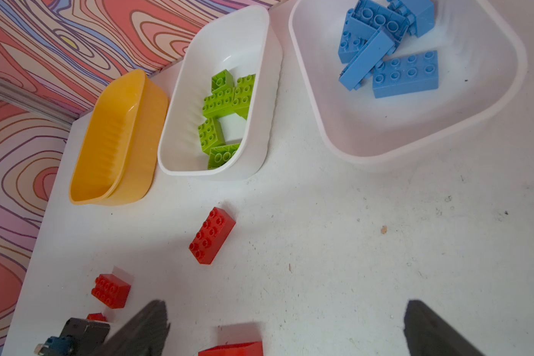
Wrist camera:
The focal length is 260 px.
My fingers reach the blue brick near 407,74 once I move 13.4 cm to the right, 4.9 cm up and 21.7 cm forward.
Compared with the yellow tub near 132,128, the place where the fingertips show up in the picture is lower.
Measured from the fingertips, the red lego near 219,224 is 25.1 cm away.
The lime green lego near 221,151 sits 37.9 cm from the camera.
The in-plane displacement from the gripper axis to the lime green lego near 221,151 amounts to 8.6 cm to the left and 6.2 cm down.
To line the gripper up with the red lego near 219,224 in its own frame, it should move 7.9 cm to the left and 12.2 cm down.
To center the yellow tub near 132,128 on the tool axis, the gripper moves 24.5 cm to the left and 5.1 cm down.
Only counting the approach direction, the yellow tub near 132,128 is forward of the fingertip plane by 35.3 cm.
